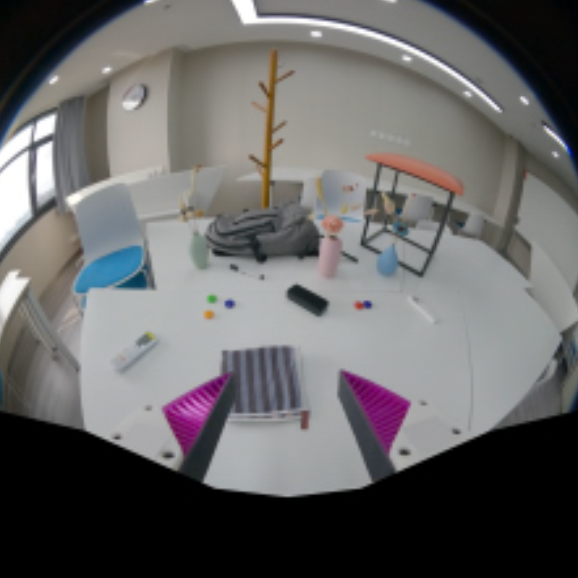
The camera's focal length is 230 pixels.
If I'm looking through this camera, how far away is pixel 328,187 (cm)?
Approx. 164.6 cm
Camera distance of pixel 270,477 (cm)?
Approx. 32.4 cm
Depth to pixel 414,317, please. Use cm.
Approx. 70.2 cm
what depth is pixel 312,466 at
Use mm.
Approx. 346 mm
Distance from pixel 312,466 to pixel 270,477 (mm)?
Approx. 85 mm
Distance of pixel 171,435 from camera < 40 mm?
Nope
